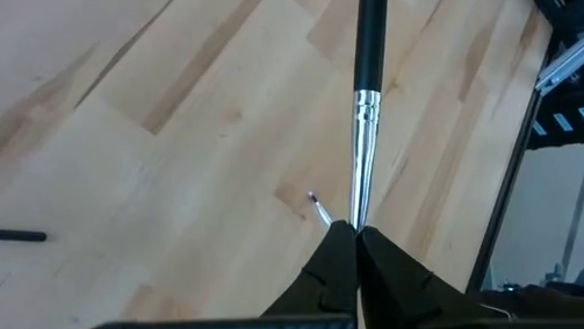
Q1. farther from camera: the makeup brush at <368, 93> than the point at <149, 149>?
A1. no

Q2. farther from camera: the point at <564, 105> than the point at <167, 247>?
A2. yes

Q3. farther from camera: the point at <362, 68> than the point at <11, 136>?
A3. no

